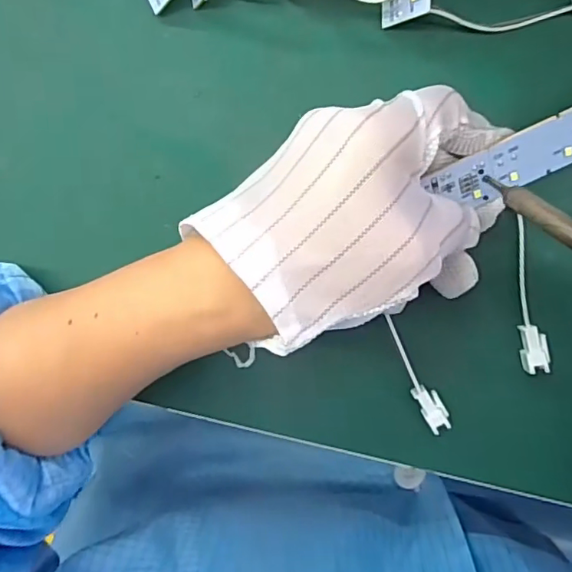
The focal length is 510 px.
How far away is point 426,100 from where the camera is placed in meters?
0.181

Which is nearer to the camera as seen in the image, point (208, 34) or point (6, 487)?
point (6, 487)

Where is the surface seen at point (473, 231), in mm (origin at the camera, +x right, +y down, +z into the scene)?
(74, -25, 217)

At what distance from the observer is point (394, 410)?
0.248 m

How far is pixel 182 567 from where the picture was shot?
0.838 feet

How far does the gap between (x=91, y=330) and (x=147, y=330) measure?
22 mm

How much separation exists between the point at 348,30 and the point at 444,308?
5.32 inches

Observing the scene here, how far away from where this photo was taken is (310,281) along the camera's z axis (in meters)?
0.168

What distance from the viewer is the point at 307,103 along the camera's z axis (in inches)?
9.23

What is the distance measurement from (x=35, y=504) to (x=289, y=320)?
0.398 feet

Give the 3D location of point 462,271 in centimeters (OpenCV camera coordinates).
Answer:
(6.9, -1.0, 21.9)

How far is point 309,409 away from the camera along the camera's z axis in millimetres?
255

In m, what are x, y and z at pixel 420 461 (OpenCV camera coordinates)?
(0.055, 0.070, 0.249)

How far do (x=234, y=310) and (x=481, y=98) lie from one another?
0.157 meters

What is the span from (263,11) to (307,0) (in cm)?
2.2

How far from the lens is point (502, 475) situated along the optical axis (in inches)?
9.53

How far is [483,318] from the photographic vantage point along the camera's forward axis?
0.245 metres

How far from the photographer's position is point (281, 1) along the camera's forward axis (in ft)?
0.745

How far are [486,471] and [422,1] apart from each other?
0.200m
